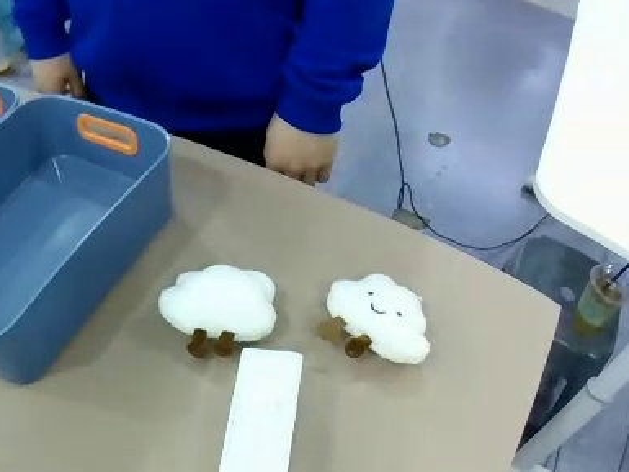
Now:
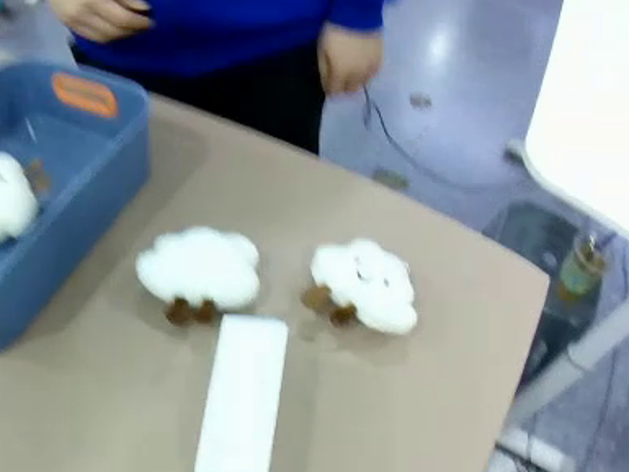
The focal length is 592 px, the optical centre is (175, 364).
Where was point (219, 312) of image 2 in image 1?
[239, 345]
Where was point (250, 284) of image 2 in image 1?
[267, 318]
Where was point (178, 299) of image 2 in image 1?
[198, 331]
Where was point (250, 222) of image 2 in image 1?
[269, 259]
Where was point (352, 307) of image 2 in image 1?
[366, 339]
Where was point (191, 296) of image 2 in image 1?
[211, 329]
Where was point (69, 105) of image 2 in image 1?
[93, 145]
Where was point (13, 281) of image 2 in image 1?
[40, 313]
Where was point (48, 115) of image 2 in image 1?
[73, 154]
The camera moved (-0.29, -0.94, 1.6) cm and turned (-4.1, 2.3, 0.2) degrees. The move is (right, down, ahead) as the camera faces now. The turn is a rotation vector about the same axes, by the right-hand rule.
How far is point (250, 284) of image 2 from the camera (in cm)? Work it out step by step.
Same point in image 1: (267, 318)
Lens distortion: small
Corrected for the turn = (267, 318) rotated by (4.1, -2.3, -0.2) degrees = (243, 275)
Parallax in y = 275 - 284 = -9 px, too small to triangulate
Depth ≈ 48.3 cm
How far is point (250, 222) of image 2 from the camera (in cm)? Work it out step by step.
Same point in image 1: (269, 259)
Lens distortion: small
Corrected for the turn = (269, 259) rotated by (4.1, -2.3, -0.2) degrees = (246, 215)
Parallax in y = 215 - 222 = -7 px, too small to triangulate
Depth ≈ 54.6 cm
